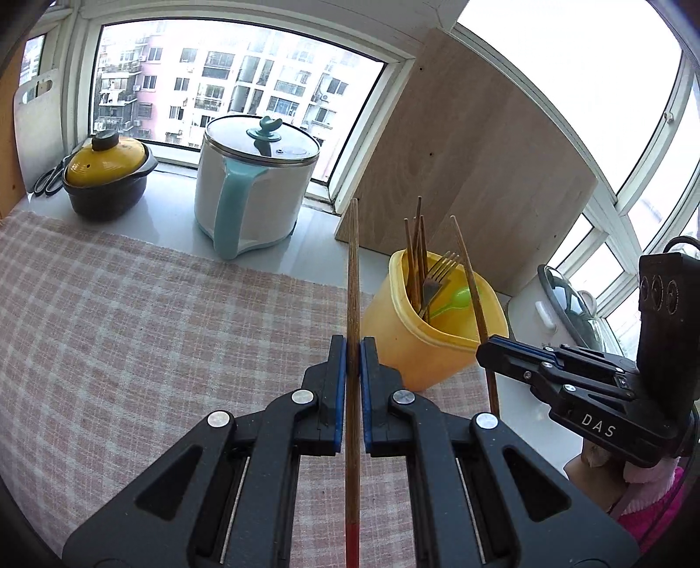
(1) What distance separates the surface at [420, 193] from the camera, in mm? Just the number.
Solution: 438
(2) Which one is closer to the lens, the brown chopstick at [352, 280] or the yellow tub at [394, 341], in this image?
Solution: brown chopstick
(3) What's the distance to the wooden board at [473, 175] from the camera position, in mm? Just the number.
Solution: 423
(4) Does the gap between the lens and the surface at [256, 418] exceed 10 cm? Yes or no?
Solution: No
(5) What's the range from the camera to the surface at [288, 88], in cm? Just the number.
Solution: 40
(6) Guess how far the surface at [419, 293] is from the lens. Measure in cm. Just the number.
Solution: 29
